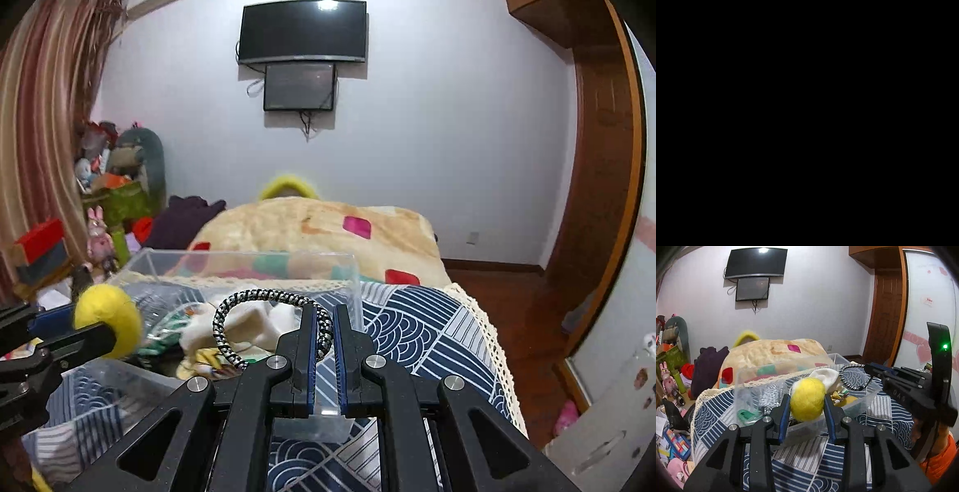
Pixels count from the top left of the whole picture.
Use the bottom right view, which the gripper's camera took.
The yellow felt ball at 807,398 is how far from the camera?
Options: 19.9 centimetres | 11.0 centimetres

11.0 centimetres

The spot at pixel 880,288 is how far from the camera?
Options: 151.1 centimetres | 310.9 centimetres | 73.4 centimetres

151.1 centimetres

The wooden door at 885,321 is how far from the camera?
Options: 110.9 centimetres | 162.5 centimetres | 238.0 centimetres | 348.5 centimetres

162.5 centimetres

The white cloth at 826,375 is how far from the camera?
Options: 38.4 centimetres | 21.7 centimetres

21.7 centimetres

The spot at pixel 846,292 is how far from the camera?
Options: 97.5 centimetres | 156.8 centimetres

156.8 centimetres

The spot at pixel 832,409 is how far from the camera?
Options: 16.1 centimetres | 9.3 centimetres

9.3 centimetres

